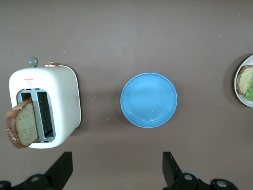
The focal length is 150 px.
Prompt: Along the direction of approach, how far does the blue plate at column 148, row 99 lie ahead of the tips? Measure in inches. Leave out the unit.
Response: 15.3

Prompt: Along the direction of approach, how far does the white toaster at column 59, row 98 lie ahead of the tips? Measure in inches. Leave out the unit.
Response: 9.5

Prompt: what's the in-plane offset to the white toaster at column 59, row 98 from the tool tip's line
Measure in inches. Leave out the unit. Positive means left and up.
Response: 6.7, 1.4

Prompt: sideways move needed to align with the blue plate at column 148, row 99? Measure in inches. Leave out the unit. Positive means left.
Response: -3.3

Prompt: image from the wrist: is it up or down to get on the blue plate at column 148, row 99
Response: up

